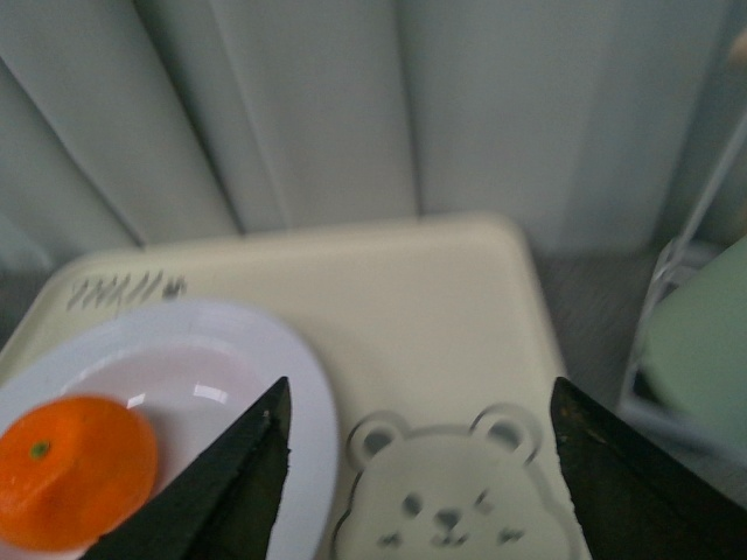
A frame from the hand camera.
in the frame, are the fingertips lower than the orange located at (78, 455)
No

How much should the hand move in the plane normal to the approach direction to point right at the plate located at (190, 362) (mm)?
125 millimeters to the left, then 120 millimeters down

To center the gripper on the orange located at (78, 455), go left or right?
Left

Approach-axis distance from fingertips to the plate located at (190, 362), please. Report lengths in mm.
155 millimeters

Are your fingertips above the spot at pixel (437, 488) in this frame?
Yes

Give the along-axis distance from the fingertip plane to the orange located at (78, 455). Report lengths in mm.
76 millimeters

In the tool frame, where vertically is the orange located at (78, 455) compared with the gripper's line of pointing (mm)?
113 millimeters down

